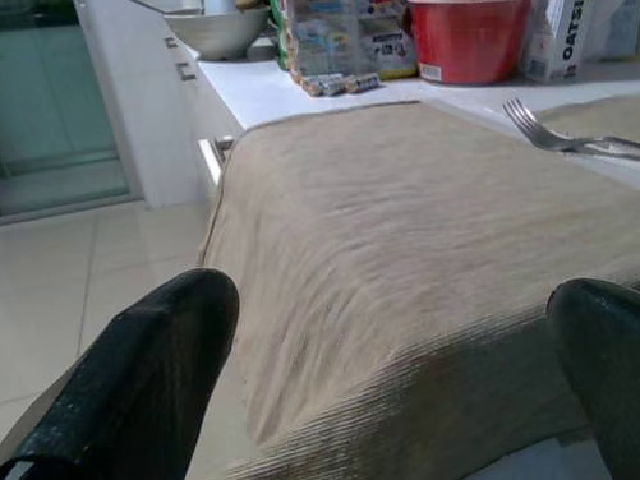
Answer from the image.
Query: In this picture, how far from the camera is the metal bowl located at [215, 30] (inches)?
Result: Approximately 29.1 in.
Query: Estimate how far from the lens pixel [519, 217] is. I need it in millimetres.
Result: Approximately 255 mm.
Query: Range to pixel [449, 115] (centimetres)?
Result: Approximately 43.4 cm.
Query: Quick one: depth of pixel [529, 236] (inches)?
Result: Approximately 9.3 in.
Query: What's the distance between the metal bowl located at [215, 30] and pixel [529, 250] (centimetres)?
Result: Approximately 64.0 cm.
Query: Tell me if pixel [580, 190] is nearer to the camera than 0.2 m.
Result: No.
